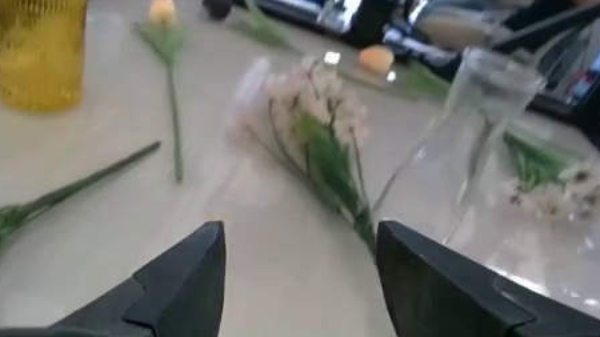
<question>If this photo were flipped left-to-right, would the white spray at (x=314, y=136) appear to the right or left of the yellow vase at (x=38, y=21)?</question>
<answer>left</answer>
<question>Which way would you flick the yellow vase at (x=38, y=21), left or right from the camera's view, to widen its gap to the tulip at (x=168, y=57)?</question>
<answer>left</answer>
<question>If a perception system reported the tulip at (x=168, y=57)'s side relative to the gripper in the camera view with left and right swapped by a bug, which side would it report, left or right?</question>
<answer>right</answer>
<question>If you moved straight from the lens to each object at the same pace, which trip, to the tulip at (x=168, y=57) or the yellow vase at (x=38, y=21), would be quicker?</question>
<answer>the yellow vase</answer>
